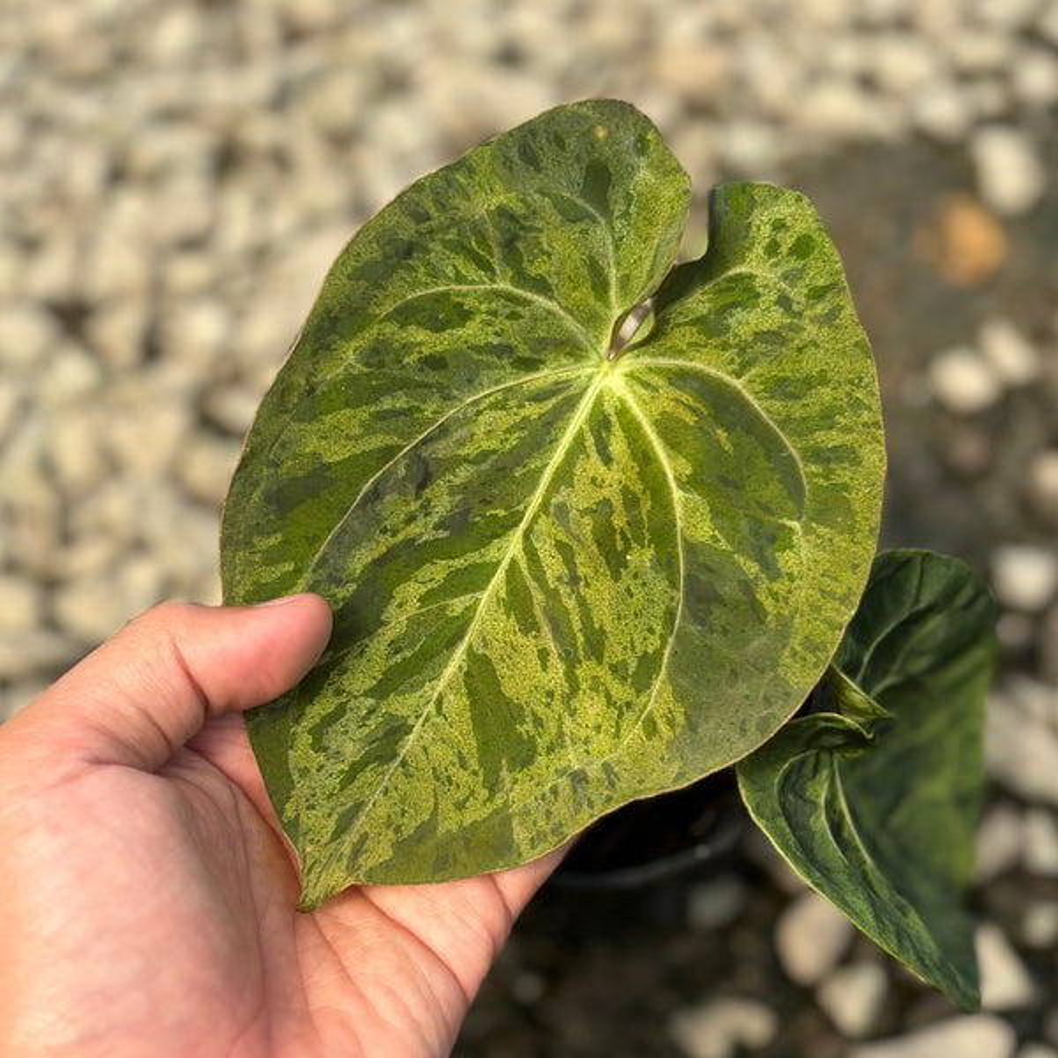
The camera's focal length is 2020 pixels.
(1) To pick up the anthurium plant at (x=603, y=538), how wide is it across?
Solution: About 0.201 meters.
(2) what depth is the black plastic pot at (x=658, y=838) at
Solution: Its depth is about 0.505 meters.
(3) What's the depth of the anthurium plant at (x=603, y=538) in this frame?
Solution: That's 0.415 meters.
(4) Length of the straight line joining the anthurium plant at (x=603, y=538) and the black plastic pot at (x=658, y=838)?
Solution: The distance is about 0.119 meters.
